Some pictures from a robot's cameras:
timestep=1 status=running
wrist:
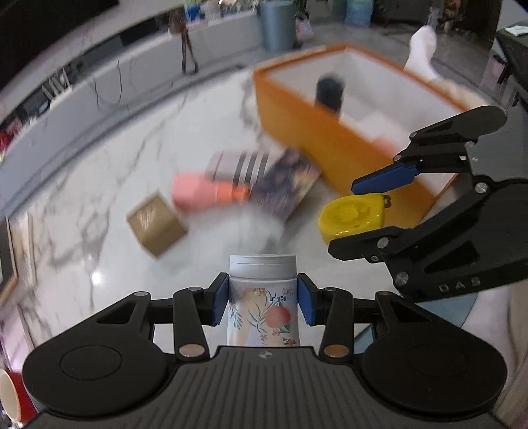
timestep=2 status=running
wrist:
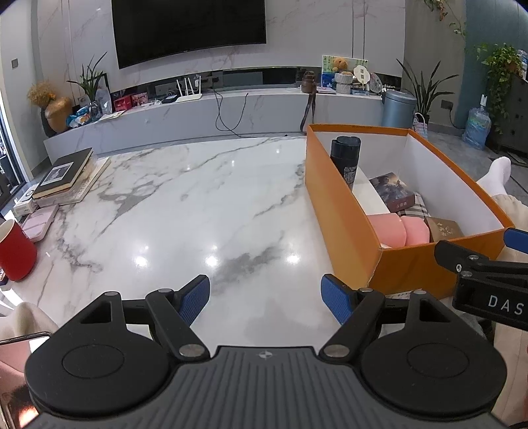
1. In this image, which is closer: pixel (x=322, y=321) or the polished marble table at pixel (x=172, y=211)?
Pixel (x=322, y=321)
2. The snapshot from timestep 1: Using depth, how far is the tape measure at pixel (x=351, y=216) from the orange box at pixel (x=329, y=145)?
137 mm
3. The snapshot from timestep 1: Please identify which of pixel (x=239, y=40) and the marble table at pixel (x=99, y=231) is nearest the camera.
The marble table at pixel (x=99, y=231)
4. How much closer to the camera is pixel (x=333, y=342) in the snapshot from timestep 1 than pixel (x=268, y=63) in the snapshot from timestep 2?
1586 mm
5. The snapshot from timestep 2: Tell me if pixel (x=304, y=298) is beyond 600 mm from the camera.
No
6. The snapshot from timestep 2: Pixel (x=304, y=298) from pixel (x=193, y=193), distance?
291 mm
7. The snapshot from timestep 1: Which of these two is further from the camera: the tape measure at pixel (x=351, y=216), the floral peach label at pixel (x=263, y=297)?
The tape measure
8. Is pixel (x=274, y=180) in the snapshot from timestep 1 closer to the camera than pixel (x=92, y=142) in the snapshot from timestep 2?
Yes
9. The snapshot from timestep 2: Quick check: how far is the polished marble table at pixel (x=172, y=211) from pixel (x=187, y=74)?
1772 mm
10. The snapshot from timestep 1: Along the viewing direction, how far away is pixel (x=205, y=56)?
1425 mm
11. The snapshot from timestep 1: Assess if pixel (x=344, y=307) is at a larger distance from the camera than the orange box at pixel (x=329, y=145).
No
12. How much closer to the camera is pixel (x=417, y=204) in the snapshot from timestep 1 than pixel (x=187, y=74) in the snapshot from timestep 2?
1462 mm
